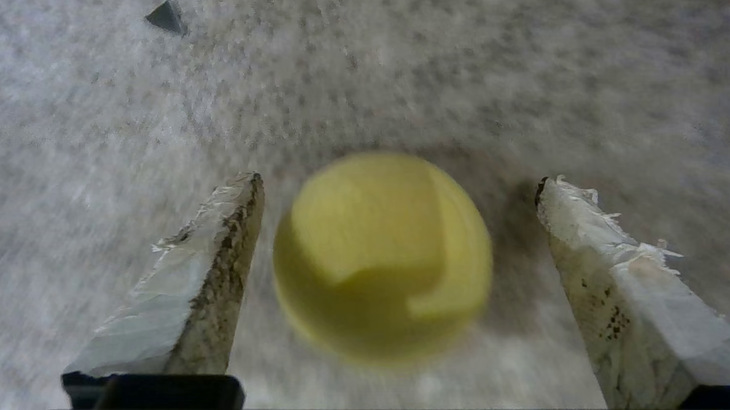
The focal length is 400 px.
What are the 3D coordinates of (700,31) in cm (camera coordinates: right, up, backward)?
(9.7, 5.0, -11.4)

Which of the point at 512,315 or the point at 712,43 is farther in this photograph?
the point at 512,315

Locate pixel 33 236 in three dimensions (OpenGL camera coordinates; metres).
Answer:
(-0.172, -0.016, -0.203)

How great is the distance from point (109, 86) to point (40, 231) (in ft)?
0.308

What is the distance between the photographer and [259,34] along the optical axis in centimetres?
14.4

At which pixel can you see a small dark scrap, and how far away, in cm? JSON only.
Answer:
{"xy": [166, 16], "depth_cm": 15.0}

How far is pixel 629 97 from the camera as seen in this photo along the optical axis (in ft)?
0.403

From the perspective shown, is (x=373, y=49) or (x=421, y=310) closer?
(x=421, y=310)

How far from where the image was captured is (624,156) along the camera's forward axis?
0.420ft

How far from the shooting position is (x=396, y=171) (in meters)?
0.101

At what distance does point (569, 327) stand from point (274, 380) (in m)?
0.137

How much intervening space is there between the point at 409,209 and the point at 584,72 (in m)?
0.077

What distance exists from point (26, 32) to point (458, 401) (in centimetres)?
24.4

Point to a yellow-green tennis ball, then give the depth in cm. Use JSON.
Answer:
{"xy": [382, 258], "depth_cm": 9.8}

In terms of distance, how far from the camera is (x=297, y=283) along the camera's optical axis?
0.352 ft

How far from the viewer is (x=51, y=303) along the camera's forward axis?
0.707 feet

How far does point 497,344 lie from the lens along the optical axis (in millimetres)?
159

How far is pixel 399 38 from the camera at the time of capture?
0.134 m

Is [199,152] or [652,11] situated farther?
[199,152]
